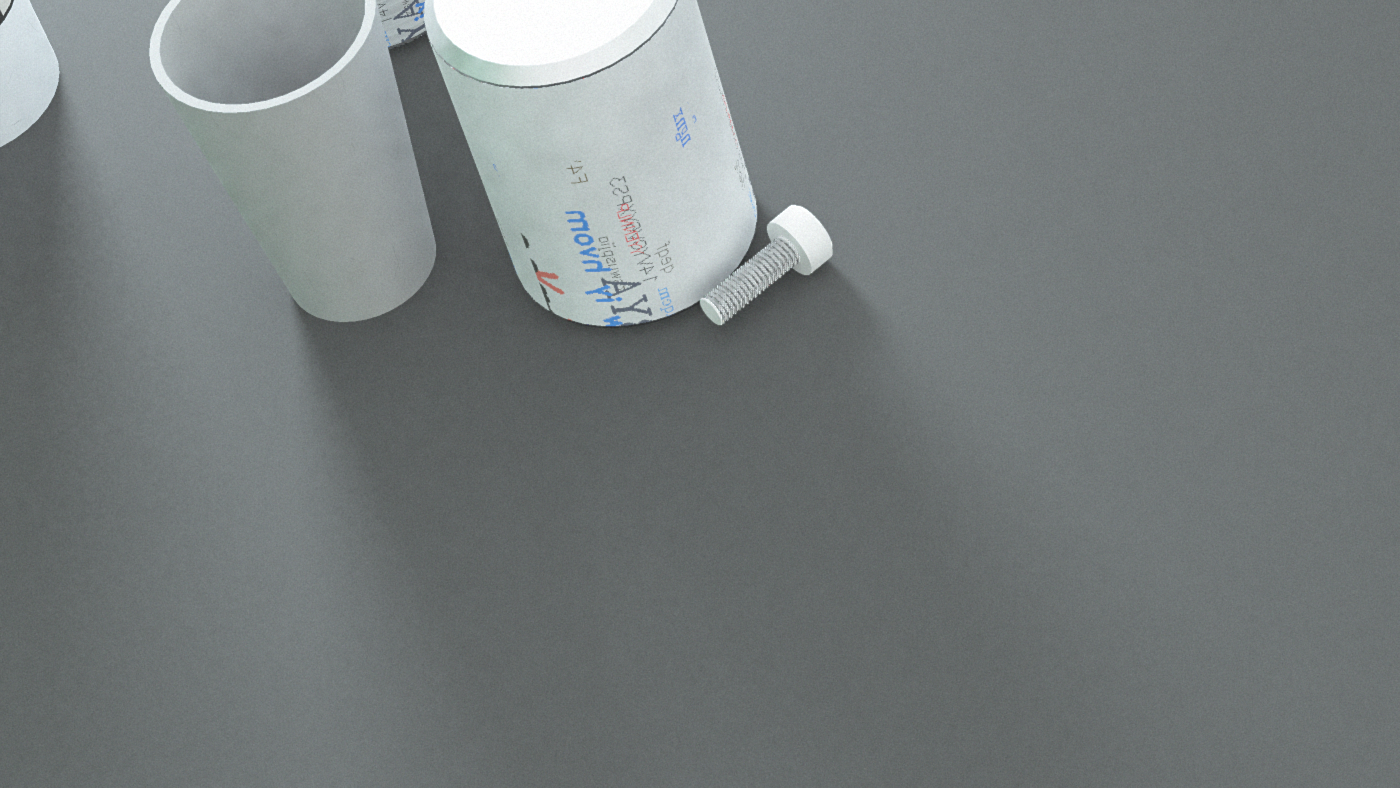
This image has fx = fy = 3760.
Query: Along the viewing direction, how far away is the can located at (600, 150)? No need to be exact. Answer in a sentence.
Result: The depth is 1.04m.
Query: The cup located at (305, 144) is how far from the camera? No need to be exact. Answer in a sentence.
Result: It's 1.05m away.
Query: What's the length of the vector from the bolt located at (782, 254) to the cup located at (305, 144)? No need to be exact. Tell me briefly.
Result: Approximately 0.14m.
